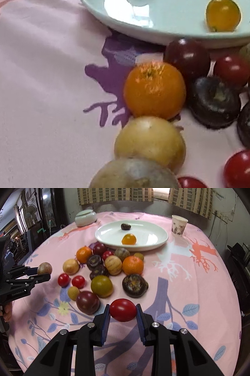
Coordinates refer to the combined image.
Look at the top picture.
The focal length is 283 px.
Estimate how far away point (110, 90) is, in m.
0.240
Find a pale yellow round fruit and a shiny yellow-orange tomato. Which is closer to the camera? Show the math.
Pale yellow round fruit: pixel (150, 142), depth: about 17.2 cm
Shiny yellow-orange tomato: pixel (222, 13), depth: about 25.9 cm
Compare the depths: 17.2 < 25.9
Closer to the camera: pale yellow round fruit
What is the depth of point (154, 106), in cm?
19.7
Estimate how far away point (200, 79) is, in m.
0.214
